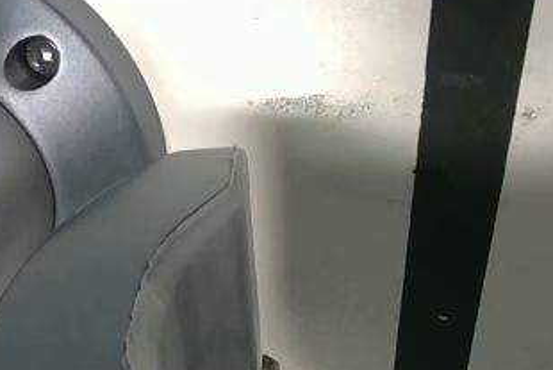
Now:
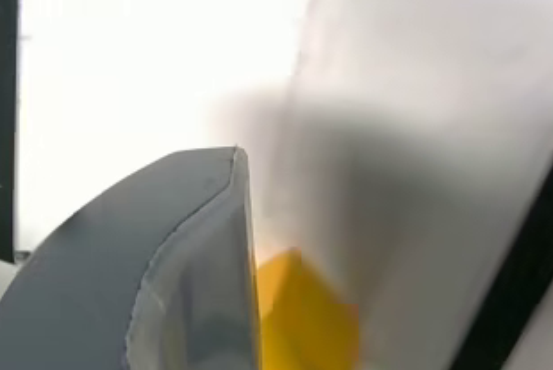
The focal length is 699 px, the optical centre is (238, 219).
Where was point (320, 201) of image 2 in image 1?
out of view
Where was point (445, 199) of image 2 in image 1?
out of view
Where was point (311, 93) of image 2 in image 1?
out of view
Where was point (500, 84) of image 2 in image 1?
out of view
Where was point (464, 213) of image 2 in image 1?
out of view
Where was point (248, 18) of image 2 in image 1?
out of view
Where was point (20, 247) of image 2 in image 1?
out of view
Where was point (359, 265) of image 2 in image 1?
out of view
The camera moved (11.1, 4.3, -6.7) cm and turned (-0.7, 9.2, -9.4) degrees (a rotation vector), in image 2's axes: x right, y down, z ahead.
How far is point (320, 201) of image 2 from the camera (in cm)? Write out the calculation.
Same point in image 1: out of view, so can't triangulate
Estimated depth ≈ 23.0 cm
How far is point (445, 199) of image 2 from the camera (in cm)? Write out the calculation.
Same point in image 1: out of view, so can't triangulate
Estimated depth ≈ 21.9 cm
